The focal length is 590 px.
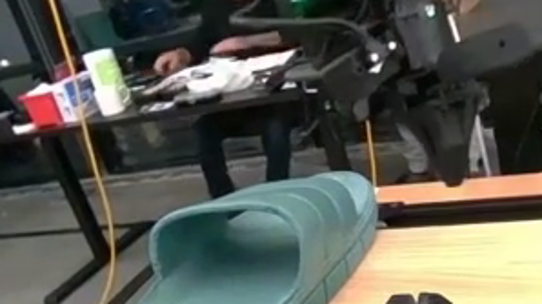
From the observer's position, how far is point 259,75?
2.10 meters

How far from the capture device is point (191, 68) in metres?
2.36

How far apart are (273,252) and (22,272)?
10.140ft

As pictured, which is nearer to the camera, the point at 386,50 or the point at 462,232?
the point at 462,232

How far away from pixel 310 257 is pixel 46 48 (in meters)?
4.01

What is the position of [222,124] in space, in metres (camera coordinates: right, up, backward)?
(-0.199, 0.112, -2.656)

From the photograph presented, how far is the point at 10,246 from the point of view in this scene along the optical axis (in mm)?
3547

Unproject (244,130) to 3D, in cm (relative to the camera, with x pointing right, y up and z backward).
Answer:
(-10.5, 9.0, -266.3)

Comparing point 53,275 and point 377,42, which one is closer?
point 377,42

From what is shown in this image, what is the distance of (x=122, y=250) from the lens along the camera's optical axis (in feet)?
9.82

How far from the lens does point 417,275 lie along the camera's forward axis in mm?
320

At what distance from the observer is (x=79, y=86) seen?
89.52 inches

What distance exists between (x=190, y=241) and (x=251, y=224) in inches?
1.41

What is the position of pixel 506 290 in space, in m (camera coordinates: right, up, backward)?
(0.120, -0.070, -0.283)

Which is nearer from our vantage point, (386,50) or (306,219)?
(306,219)

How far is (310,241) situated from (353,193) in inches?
2.81

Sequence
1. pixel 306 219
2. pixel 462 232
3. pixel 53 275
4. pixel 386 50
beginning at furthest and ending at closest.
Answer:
pixel 53 275 > pixel 386 50 > pixel 462 232 > pixel 306 219

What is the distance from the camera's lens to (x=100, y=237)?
9.736 ft

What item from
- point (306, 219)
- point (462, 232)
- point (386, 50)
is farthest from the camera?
point (386, 50)

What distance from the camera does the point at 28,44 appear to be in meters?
4.08

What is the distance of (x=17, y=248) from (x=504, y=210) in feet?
10.91

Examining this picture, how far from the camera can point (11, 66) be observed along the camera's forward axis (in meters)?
4.16
